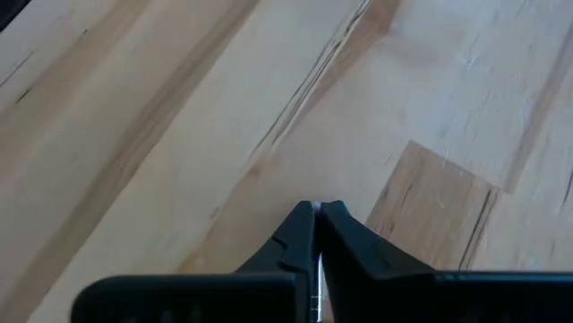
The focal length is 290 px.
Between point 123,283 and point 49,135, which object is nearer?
point 123,283

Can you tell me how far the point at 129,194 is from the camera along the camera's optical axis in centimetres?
10.3

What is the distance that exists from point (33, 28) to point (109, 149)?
2.49 inches

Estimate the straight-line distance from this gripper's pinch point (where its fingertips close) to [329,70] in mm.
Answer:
54

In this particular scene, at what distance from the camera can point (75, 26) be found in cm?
11.7

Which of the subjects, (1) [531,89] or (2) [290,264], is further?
(1) [531,89]

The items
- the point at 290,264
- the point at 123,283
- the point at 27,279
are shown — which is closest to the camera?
the point at 123,283

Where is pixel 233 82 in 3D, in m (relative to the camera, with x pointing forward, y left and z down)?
(0.111, 0.023, -0.030)

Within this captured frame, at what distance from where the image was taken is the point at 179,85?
0.111 metres

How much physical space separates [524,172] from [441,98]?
0.040 m

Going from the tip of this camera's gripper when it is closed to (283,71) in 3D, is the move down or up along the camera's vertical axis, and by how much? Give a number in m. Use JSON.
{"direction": "up", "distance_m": 0.054}

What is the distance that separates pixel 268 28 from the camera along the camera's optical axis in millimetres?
117

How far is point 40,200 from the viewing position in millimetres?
102

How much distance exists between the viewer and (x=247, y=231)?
10.0cm

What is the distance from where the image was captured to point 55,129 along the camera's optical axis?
107 mm

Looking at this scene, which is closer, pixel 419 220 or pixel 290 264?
pixel 290 264

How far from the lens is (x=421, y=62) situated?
0.114 meters

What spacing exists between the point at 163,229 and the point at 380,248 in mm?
73

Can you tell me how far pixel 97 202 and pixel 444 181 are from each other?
0.408 feet

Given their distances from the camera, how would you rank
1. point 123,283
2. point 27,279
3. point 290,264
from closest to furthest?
point 123,283 < point 290,264 < point 27,279

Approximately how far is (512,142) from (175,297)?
0.124 m

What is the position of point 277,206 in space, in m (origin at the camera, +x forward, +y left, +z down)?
(0.102, 0.005, 0.015)

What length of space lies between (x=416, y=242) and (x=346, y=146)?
0.135 feet

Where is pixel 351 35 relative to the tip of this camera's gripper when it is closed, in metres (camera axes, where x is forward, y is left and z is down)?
(0.007, -0.013, -0.069)

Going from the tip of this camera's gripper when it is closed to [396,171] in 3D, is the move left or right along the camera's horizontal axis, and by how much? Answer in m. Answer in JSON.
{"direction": "right", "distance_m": 0.027}

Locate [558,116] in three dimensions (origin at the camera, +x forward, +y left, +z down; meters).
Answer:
(0.110, -0.102, -0.018)

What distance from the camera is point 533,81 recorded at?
113 mm
